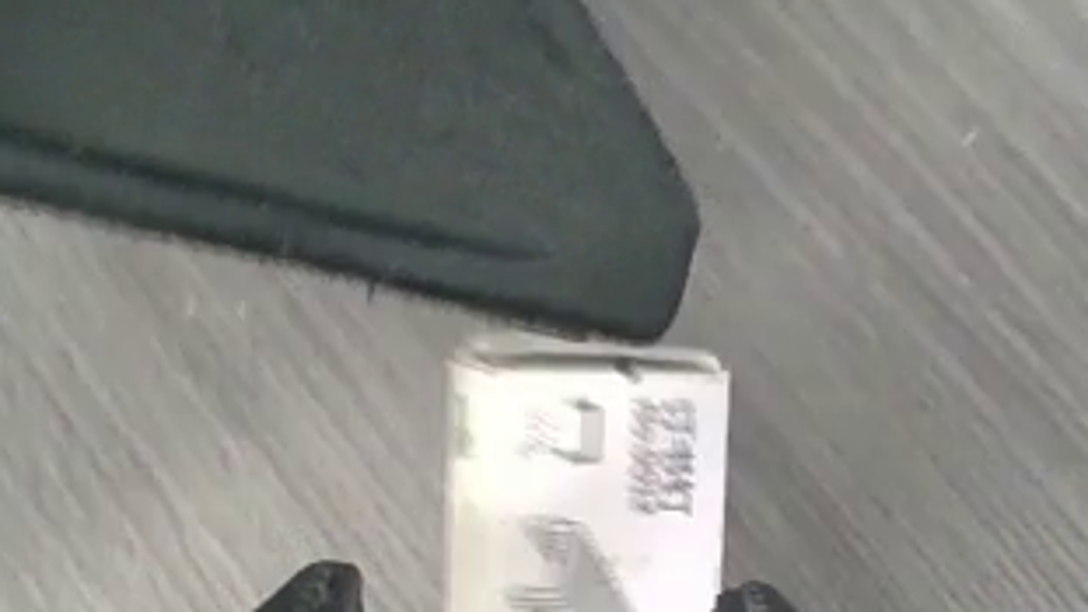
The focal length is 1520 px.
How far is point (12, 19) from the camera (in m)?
0.102
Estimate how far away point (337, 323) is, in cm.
26.4
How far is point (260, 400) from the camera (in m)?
0.264
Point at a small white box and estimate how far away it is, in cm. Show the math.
Position in the image: (585, 428)
Endpoints: (449, 585), (714, 594)
Span in pixels = sqrt((714 - 449)**2 + (594 - 585)**2) = 265 px
True span ~ 2.5 cm
Distance = focal length * true span / span in pixels = 1520 * 2.5 / 265 = 14.3 cm
